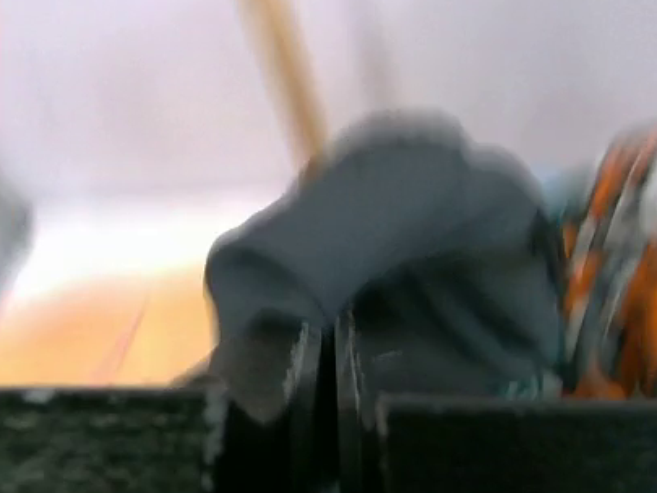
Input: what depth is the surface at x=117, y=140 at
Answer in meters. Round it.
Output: 0.77 m
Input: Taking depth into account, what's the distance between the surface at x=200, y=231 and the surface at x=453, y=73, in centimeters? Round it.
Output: 41 cm
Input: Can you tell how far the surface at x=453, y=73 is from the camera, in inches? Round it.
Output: 26 in
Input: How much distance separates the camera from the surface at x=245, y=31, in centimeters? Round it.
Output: 65 cm
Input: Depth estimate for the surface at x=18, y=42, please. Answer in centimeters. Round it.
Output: 68 cm
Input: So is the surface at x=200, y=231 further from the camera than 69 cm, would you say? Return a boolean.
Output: true
